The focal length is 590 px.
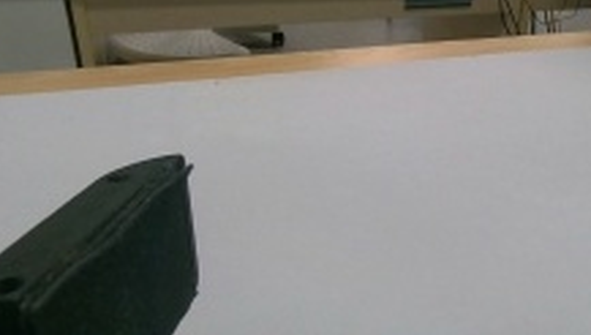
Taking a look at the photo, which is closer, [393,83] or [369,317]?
[369,317]

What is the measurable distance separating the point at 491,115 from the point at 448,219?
0.129 m

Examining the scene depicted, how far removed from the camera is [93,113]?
0.382m

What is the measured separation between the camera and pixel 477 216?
278 mm

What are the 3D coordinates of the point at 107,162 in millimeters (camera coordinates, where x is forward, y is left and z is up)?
(330, 95, 3)

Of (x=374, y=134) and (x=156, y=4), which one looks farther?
(x=156, y=4)

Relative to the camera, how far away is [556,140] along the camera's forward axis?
0.343 m

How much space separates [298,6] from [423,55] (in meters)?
1.028

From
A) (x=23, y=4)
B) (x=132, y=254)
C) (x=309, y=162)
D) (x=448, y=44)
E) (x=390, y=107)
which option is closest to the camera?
(x=132, y=254)

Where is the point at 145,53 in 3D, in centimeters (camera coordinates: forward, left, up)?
(190.3, 44.5, 35.2)

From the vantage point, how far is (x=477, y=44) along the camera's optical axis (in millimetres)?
558

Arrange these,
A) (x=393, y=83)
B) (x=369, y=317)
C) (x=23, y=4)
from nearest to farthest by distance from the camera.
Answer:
(x=369, y=317) < (x=393, y=83) < (x=23, y=4)

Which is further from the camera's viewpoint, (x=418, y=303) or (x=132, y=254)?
(x=418, y=303)

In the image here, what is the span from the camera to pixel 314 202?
291 mm

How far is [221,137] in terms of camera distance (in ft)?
1.159

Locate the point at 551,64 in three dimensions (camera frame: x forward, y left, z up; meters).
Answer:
(0.461, -0.213, 0.086)

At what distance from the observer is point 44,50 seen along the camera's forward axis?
1388 mm

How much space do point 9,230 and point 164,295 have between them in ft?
0.713

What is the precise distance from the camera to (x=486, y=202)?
28.7 cm

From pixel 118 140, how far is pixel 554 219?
238mm

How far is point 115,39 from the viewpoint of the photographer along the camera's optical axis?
6.087 feet

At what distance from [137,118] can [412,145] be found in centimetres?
16.5

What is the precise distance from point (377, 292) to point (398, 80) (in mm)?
228
